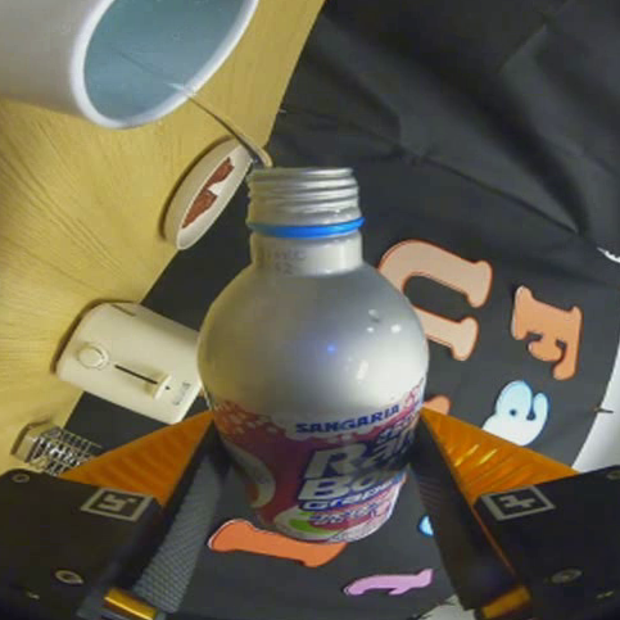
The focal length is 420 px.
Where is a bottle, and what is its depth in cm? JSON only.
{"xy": [311, 333], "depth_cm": 9.3}
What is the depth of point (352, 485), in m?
0.11
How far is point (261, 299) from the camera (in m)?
0.10
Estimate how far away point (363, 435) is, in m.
0.10
